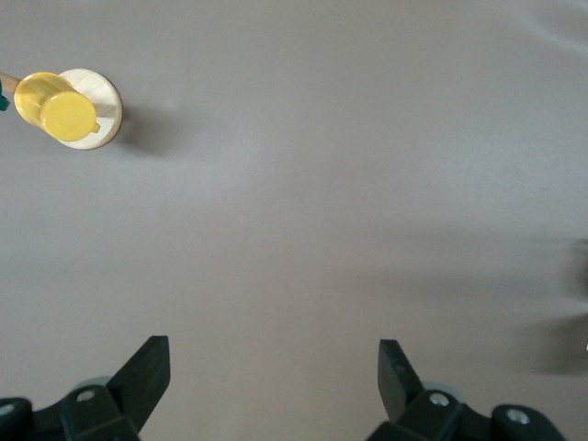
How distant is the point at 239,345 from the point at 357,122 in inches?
17.07

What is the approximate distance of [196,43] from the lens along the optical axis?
0.581 meters

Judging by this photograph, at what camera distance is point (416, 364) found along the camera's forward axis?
2.020 feet

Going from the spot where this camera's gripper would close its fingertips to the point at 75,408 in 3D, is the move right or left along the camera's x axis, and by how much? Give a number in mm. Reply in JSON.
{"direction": "left", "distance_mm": 52}

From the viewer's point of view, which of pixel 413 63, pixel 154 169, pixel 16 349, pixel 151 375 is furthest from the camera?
pixel 16 349

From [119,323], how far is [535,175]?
0.755 m

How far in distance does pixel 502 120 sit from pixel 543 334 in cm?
36.7

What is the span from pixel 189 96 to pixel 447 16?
0.435 m

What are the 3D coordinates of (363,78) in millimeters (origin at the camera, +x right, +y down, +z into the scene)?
(108, -236, 574)

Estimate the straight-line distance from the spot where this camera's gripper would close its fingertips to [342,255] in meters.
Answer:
0.448

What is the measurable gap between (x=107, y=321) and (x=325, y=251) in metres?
0.410

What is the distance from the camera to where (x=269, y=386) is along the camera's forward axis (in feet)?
2.076

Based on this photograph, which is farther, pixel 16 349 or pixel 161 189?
pixel 16 349

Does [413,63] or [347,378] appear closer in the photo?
[413,63]

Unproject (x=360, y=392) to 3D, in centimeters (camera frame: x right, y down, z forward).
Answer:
(11.3, 29.7, 62.6)

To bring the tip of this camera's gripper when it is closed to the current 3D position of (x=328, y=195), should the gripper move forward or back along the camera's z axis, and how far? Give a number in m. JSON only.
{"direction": "forward", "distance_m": 0.431}

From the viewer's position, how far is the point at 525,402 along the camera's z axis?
0.613m

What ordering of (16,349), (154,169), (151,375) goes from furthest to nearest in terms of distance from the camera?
(16,349) → (154,169) → (151,375)

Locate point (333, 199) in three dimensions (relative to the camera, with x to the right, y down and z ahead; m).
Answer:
(0.060, -0.041, 0.596)

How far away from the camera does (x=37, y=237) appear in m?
0.626

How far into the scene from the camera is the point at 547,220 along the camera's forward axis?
58.2cm

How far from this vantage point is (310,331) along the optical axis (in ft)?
2.031

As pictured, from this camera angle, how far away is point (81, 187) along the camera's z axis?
2.015ft

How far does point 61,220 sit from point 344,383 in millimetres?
577

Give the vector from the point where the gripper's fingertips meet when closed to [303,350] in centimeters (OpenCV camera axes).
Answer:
(2.2, 15.9, 45.9)

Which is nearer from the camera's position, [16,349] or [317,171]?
[317,171]

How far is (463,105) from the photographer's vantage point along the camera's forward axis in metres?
0.571
